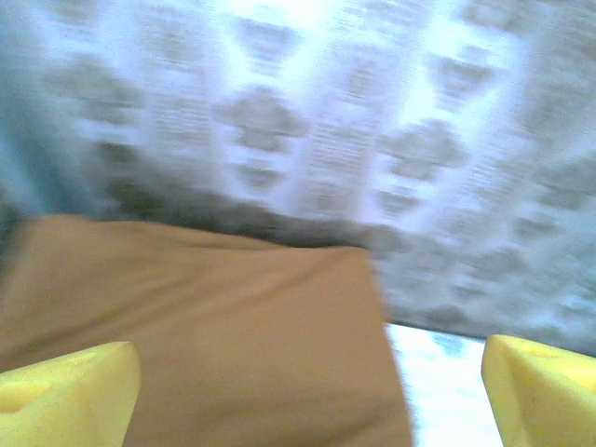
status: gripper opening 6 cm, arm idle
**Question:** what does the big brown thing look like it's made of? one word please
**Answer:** fabric

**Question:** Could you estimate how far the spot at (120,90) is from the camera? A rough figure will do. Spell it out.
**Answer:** Thirty centimetres

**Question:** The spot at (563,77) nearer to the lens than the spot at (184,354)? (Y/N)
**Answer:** Y

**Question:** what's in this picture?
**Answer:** a blurry view of a brown piece of fabric in front of a pale patterned lace-like curtain, with yellow gripper fingertips at the bottom corners.

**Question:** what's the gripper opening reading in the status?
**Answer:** the gripper opening is reported as 6 cm.

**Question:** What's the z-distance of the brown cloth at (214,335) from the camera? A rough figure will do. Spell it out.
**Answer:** Thirty-two centimetres

